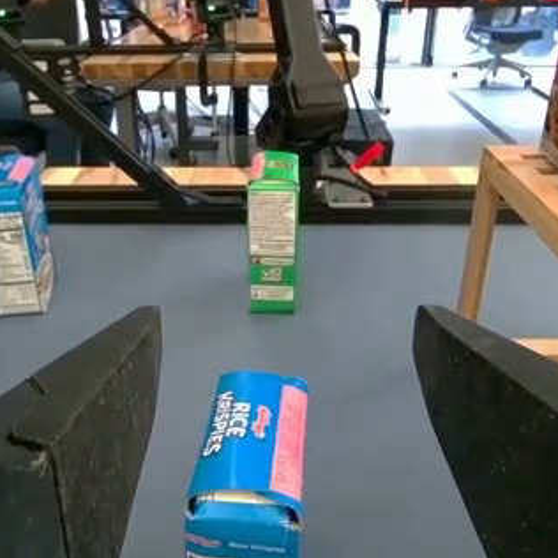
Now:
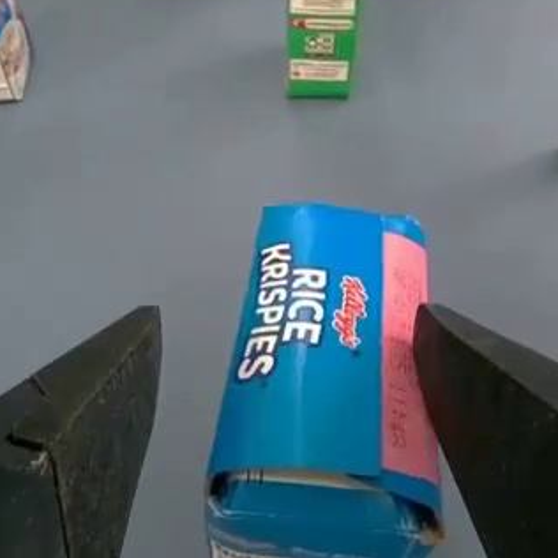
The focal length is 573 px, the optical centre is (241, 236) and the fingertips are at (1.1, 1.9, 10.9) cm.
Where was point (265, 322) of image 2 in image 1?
[217, 429]
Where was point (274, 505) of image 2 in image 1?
[219, 512]
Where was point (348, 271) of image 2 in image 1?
[262, 403]
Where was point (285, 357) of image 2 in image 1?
[227, 443]
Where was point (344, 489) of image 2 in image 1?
[255, 503]
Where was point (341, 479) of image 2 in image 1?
[253, 496]
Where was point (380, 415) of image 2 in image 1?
[272, 467]
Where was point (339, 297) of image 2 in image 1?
[256, 415]
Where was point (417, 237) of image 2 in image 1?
[304, 389]
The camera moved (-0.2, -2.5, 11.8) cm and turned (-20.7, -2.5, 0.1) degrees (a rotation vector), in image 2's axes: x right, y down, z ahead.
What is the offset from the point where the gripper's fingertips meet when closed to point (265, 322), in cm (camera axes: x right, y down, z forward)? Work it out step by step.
In image 1: (217, 429)
Lens distortion: small
Without the rotation = (217, 429) rotated by (20.7, 2.5, -0.1) degrees = (243, 215)
Parallax in y = 215 - 322 = -107 px
Pixels from centre = 215 - 236 = -21 px
Depth = (focal length * move down - pixels from centre * move ahead) / parallax = (573 * (-2.5) - (-21) * 11.8) / (-107) = (-1432.5 - (-247.8)) / (-107) = -1184.7 / (-107) = 11.1 cm
Right of the camera = (x - centre x) * depth / focal length = (265 - 241) * 11.1 / 573 = 0.5 cm
Down from the camera = (y - centre y) * depth / focal length = (322 - 236) * 11.1 / 573 = 1.7 cm
From the fingertips = (right, down, depth) - fingertips = (0.5, 1.7, 11.1) - (1.1, 1.9, 10.9) = (-0.6, -0.2, 0.2) cm
Between the fingers? yes
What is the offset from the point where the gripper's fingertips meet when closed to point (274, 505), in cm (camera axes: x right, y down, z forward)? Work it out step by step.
In image 1: (219, 512)
Lens distortion: small
Without the rotation = (219, 512) rotated by (20.7, 2.5, -0.1) degrees = (245, 286)
Parallax in y = 286 - 505 = -219 px
Pixels from centre = 286 - 236 = 50 px
Depth = (focal length * move down - pixels from centre * move ahead) / parallax = (573 * (-2.5) - 50 * 11.8) / (-219) = (-1432.5 - 590) / (-219) = -2022.5 / (-219) = 9.2 cm
Right of the camera = (x - centre x) * depth / focal length = (274 - 241) * 9.2 / 573 = 0.5 cm
Down from the camera = (y - centre y) * depth / focal length = (505 - 236) * 9.2 / 573 = 4.3 cm
From the fingertips = (right, down, depth) - fingertips = (0.5, 4.3, 9.2) - (1.1, 1.9, 10.9) = (-0.6, 2.4, -1.7) cm
Between the fingers? maybe
